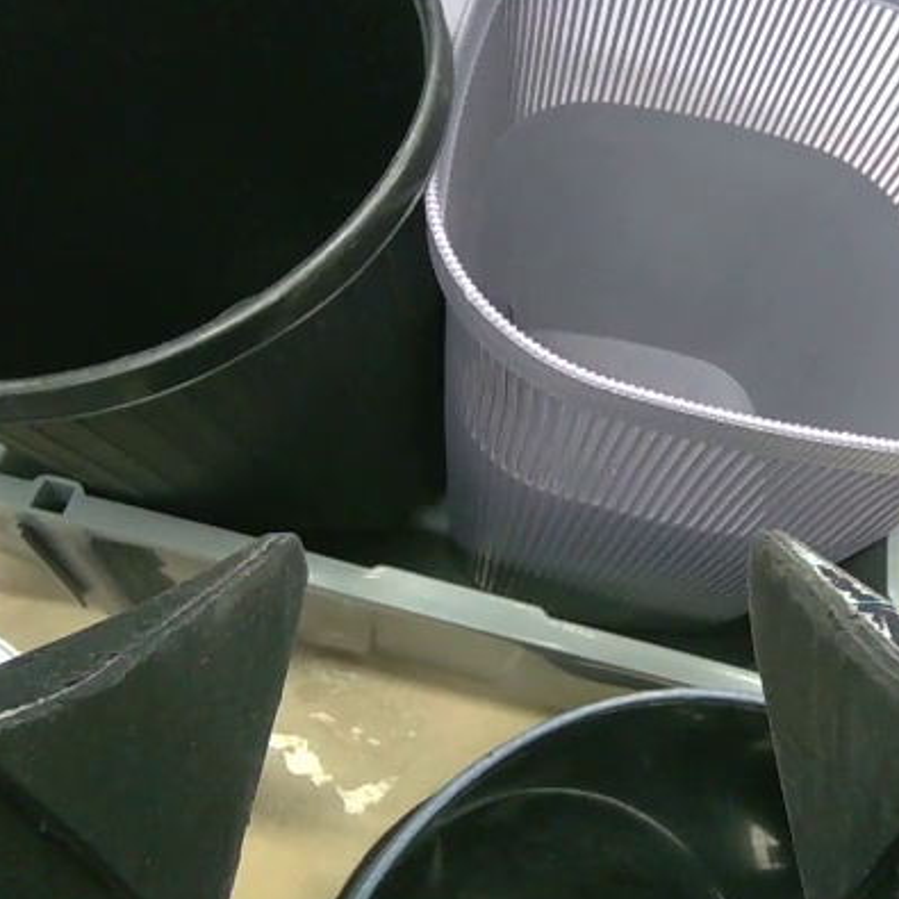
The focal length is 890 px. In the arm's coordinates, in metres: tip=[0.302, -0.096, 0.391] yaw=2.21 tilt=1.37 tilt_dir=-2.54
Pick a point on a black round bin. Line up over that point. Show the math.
Black round bin: pixel (110, 124)
Where the gripper would land: (409, 809)
Gap right in the image ~ -0.170 m
Gap up in the image ~ 0.261 m
Image right, in the arm's axes = (cos(yaw), sin(yaw)) = (cos(2.21), sin(2.21)) = (-0.597, 0.803)
Image up, in the arm's axes = (-sin(yaw), cos(yaw)) = (-0.803, -0.597)
Move = gap right * image right + gap up * image up = -0.170 * (-0.597, 0.803) + 0.261 * (-0.803, -0.597) = (-0.108, -0.292) m
Target = tip + move = (0.302, -0.096) + (-0.108, -0.292) = (0.194, -0.388) m
Length of the move = sqrt((-0.108)**2 + (-0.292)**2) = 0.311 m
Lined up before moving (within 0.02 m)? 0.311 >= 0.02, so no
